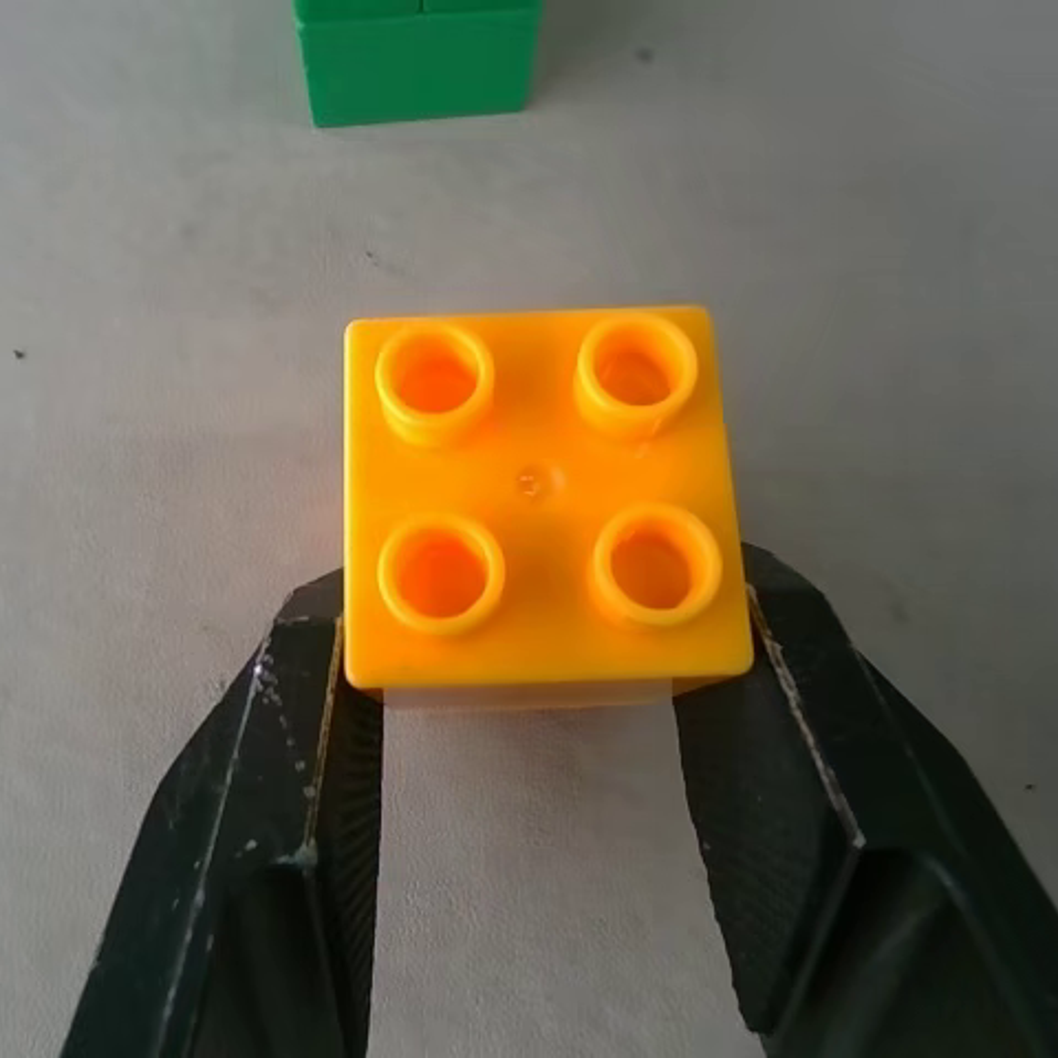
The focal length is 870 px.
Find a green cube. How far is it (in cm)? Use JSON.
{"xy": [415, 60], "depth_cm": 12.9}
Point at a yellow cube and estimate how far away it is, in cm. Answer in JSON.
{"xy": [541, 501], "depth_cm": 7.3}
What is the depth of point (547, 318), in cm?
7.7
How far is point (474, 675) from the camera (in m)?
0.07
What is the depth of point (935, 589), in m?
0.11
